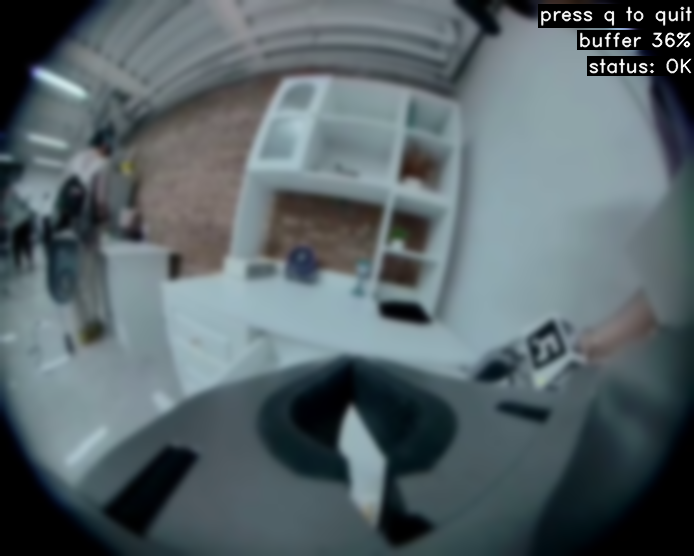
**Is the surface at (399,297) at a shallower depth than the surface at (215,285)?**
No

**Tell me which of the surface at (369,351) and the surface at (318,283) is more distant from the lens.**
surface at (318,283)

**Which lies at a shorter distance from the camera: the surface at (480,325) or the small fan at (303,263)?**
surface at (480,325)

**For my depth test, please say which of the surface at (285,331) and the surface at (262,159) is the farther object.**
surface at (262,159)

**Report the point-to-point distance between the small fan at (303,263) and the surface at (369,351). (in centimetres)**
59.7

